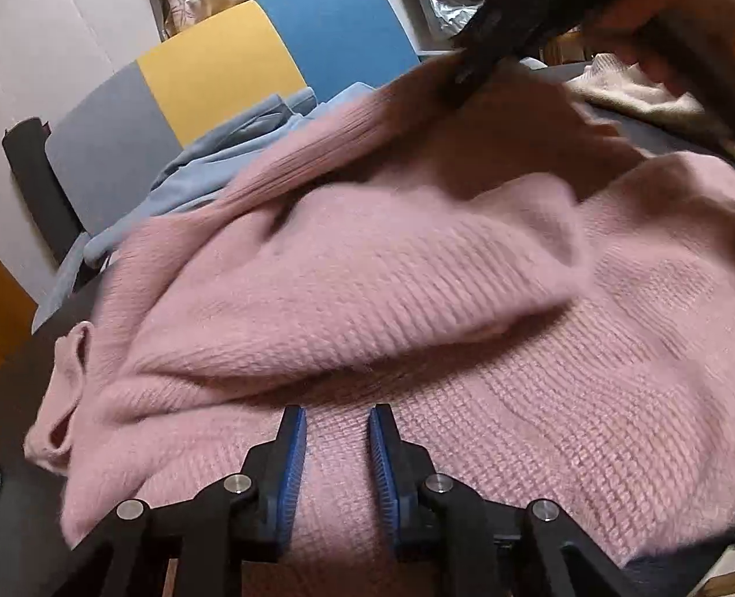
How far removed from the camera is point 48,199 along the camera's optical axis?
2.428 ft

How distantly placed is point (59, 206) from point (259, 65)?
2.409ft

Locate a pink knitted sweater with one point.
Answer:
[401, 293]

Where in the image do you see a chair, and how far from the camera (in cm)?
(222, 62), 75.4 cm

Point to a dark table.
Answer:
(691, 143)

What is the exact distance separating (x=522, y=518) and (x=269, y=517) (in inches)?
2.17

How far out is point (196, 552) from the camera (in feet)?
0.152

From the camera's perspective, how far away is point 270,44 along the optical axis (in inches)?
30.66

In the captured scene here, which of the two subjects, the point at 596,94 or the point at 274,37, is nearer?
the point at 596,94

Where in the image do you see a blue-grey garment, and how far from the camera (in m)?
(229, 148), 0.741 m

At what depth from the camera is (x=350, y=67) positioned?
87.8cm

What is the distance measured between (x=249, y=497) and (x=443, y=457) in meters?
0.059

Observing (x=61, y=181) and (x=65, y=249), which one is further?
(x=65, y=249)

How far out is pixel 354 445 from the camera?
105mm

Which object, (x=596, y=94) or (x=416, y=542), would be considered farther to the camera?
(x=596, y=94)

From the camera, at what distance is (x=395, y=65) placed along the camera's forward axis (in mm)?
921

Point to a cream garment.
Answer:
[650,108]

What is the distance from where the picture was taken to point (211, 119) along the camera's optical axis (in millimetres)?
804

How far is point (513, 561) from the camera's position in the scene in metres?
0.057

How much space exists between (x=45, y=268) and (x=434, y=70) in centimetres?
152.1

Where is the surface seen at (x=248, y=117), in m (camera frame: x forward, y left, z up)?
(0.746, 0.275, 0.440)

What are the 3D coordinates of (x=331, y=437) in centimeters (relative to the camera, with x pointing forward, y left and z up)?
(10.8, 1.1, -4.4)
